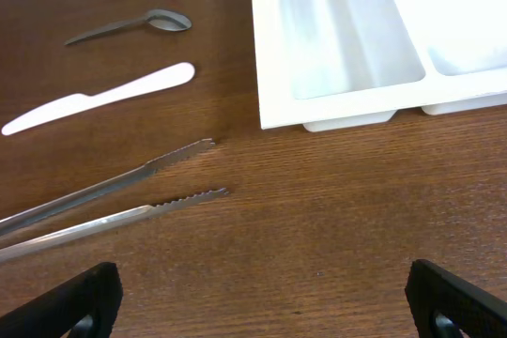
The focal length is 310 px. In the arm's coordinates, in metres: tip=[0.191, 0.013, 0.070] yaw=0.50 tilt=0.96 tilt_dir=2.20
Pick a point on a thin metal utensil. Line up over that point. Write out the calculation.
Thin metal utensil: at (146, 211)
Where the gripper would land: (288, 300)
Offset right in the image ~ -0.093 m
Offset up in the image ~ 0.055 m
Image right, in the arm's axes = (cos(yaw), sin(yaw)) = (cos(0.50), sin(0.50)) = (0.878, 0.479)
Image up, in the arm's axes = (-sin(yaw), cos(yaw)) = (-0.479, 0.878)
Move = offset right * image right + offset up * image up = -0.093 * (0.878, 0.479) + 0.055 * (-0.479, 0.878) = (-0.108, 0.004) m
Target = tip + move = (0.191, 0.013) + (-0.108, 0.004) = (0.083, 0.017) m
Length of the move = sqrt((-0.108)**2 + 0.004**2) = 0.108 m
Already lined up (within 0.02 m)? 0.108 >= 0.02, so no
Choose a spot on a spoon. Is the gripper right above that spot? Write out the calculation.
Spoon: at (167, 20)
Where the gripper would land: (288, 300)
Offset right in the image ~ -0.108 m
Offset up in the image ~ 0.246 m
Image right, in the arm's axes = (cos(yaw), sin(yaw)) = (cos(0.50), sin(0.50)) = (0.878, 0.479)
Image up, in the arm's axes = (-sin(yaw), cos(yaw)) = (-0.479, 0.878)
Move = offset right * image right + offset up * image up = -0.108 * (0.878, 0.479) + 0.246 * (-0.479, 0.878) = (-0.213, 0.164) m
Target = tip + move = (0.191, 0.013) + (-0.213, 0.164) = (-0.022, 0.177) m
Length of the move = sqrt((-0.213)**2 + 0.164**2) = 0.269 m
Lined up (within 0.02 m)? 0.269 >= 0.02, so no
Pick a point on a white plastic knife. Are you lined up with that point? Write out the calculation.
White plastic knife: at (174, 75)
Where the gripper would land: (288, 300)
Offset right in the image ~ -0.092 m
Offset up in the image ~ 0.174 m
Image right, in the arm's axes = (cos(yaw), sin(yaw)) = (cos(0.50), sin(0.50)) = (0.878, 0.479)
Image up, in the arm's axes = (-sin(yaw), cos(yaw)) = (-0.479, 0.878)
Move = offset right * image right + offset up * image up = -0.092 * (0.878, 0.479) + 0.174 * (-0.479, 0.878) = (-0.164, 0.109) m
Target = tip + move = (0.191, 0.013) + (-0.164, 0.109) = (0.027, 0.122) m
Length of the move = sqrt((-0.164)**2 + 0.109**2) = 0.197 m
Lined up (within 0.02 m)? 0.197 >= 0.02, so no
